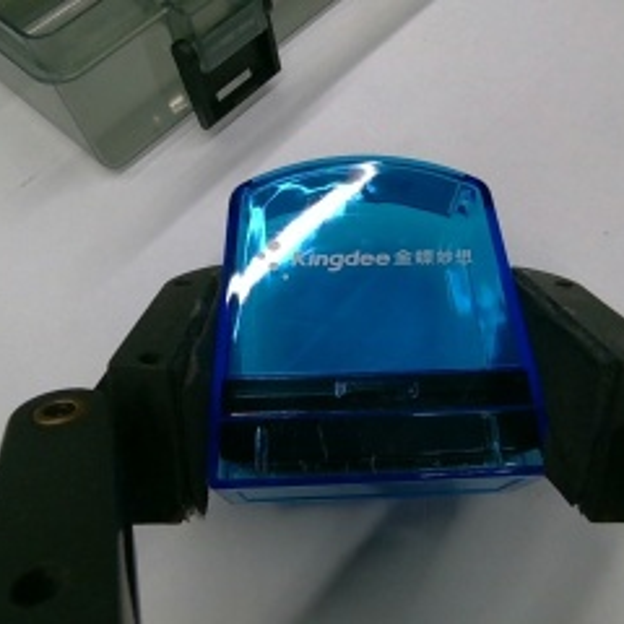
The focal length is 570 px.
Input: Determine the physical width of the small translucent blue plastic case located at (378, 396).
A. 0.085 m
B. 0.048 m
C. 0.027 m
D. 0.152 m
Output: B.
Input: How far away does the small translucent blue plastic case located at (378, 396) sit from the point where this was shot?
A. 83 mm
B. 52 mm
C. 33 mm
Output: A.
